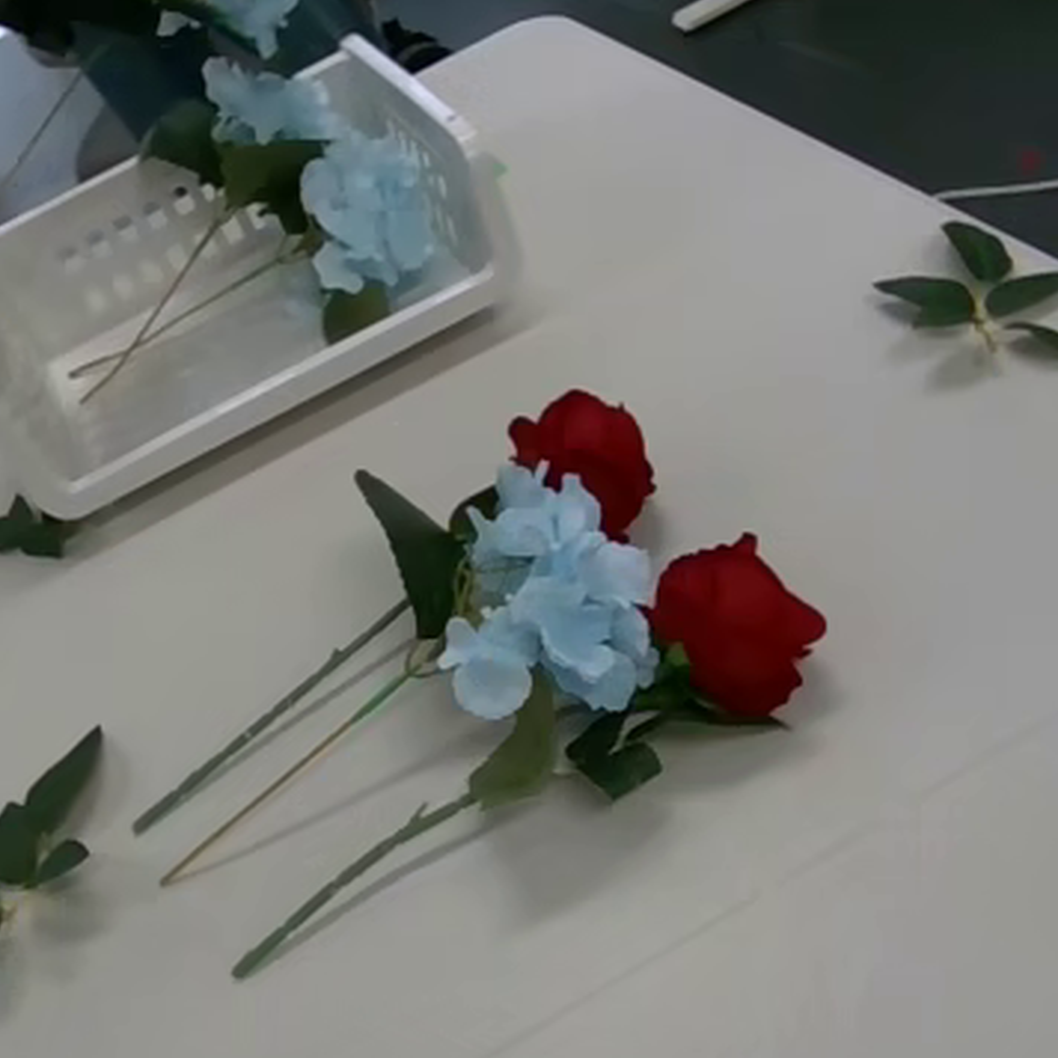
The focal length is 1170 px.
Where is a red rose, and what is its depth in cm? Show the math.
Pixel: (741, 637)
Endpoints: (681, 560), (792, 691)
Size in the image = √((792 − 681)² + (691 − 560)²) = 172 px
Real size ≈ 7.8 cm
Distance from the camera = focal length × real size ÷ size in the image = 1170 × 7.8 ÷ 172 = 53.1 cm
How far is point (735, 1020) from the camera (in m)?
0.45
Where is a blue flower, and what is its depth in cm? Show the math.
Pixel: (372, 209)
Endpoints: (353, 133), (380, 282)
Size in the image = √((380 − 353)² + (282 − 133)²) = 151 px
Real size ≈ 10.1 cm
Distance from the camera = focal length × real size ÷ size in the image = 1170 × 10.1 ÷ 151 = 78.3 cm
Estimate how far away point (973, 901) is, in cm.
45.4
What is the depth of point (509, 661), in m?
0.49
